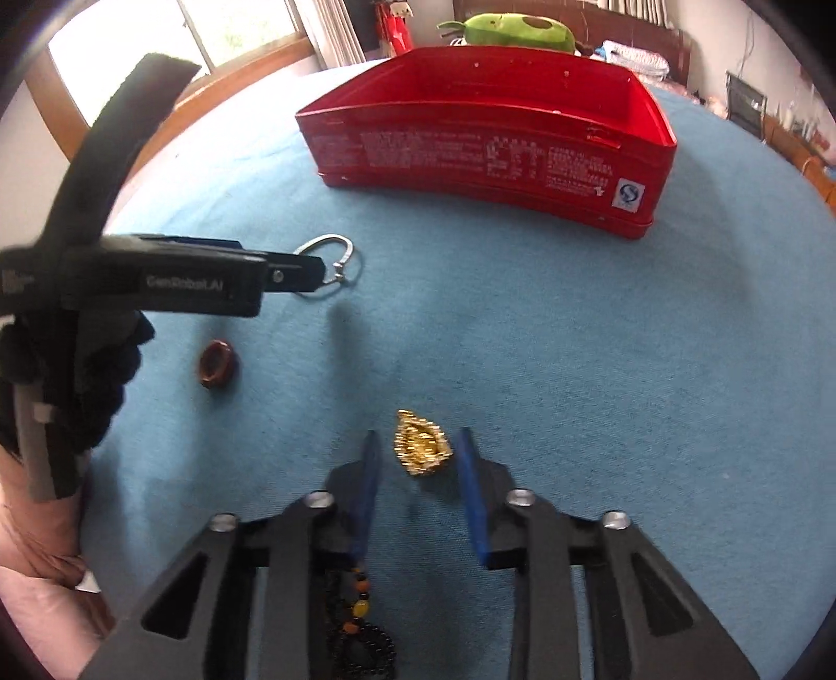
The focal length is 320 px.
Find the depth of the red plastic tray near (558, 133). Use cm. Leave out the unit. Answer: 12.2
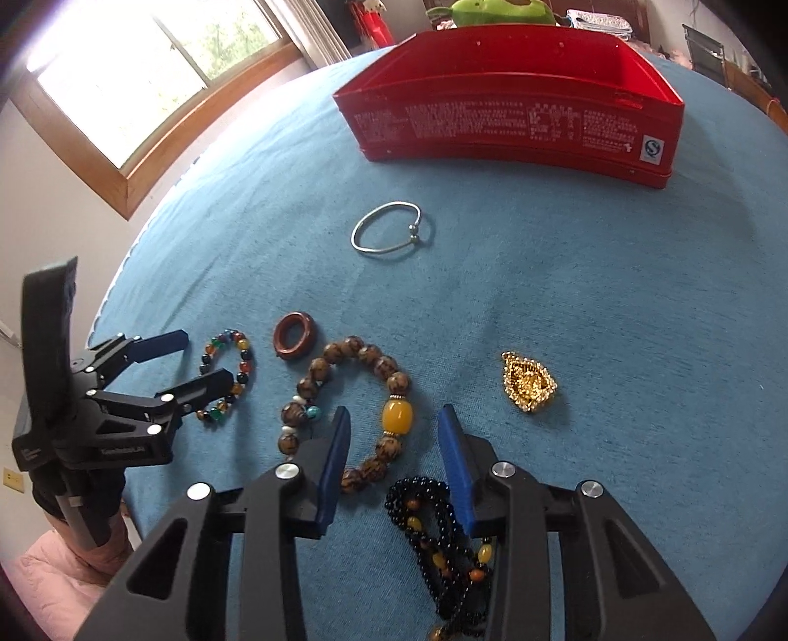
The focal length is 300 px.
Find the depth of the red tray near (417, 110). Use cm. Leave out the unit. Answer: 16.4
